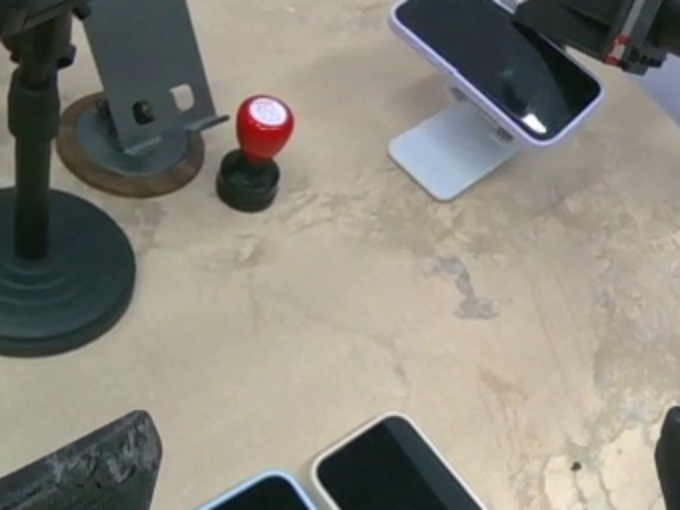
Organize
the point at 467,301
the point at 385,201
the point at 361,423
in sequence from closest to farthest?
the point at 361,423
the point at 467,301
the point at 385,201

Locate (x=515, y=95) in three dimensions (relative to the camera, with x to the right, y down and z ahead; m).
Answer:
(0.121, -0.110, 0.584)

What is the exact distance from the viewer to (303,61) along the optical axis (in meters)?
0.71

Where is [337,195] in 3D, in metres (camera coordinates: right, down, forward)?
(0.000, -0.043, 0.626)

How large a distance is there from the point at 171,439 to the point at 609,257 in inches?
14.54

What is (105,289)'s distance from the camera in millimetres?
510

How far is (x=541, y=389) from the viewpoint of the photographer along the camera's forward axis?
565 mm

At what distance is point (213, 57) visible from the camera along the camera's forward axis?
0.68 m

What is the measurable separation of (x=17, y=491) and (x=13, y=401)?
38.7 centimetres

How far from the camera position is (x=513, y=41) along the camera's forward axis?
0.61 meters

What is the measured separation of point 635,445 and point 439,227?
20.9 centimetres

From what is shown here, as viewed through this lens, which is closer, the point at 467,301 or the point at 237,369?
the point at 237,369

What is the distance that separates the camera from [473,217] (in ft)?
2.13

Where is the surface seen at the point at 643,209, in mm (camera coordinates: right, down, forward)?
(261, -40, 713)

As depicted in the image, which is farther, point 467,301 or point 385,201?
point 385,201

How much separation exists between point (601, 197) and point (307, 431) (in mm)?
348

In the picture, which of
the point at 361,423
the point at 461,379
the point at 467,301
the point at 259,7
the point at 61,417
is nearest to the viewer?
the point at 61,417

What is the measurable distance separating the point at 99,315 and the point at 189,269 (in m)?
0.07

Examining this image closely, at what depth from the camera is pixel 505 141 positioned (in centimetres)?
71.1

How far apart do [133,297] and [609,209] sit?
39.1cm

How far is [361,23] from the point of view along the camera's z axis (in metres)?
0.76

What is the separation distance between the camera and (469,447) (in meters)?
0.52
